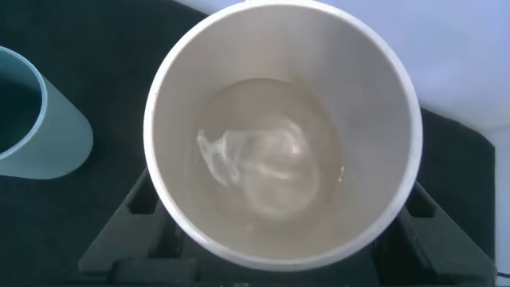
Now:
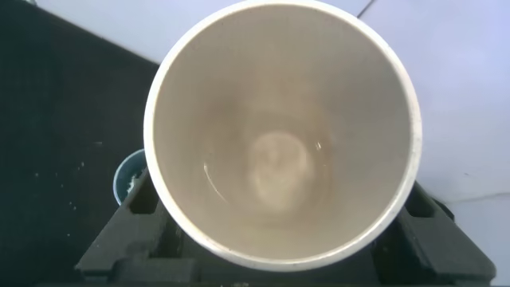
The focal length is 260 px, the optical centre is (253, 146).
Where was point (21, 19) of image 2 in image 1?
out of view
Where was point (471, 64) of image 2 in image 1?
out of view
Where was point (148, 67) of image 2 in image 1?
out of view
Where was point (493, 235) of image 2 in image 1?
out of view
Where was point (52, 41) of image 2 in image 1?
out of view
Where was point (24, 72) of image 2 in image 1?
out of view
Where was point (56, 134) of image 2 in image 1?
out of view
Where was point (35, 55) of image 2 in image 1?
out of view
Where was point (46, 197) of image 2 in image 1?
out of view
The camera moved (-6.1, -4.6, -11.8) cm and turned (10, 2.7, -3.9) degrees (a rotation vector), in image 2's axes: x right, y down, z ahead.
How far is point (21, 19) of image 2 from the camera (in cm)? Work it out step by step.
Same point in image 1: out of view, so can't triangulate
Estimated depth ≈ 36.1 cm
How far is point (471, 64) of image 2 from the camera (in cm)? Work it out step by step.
Same point in image 1: out of view, so can't triangulate
Estimated depth ≈ 27.7 cm
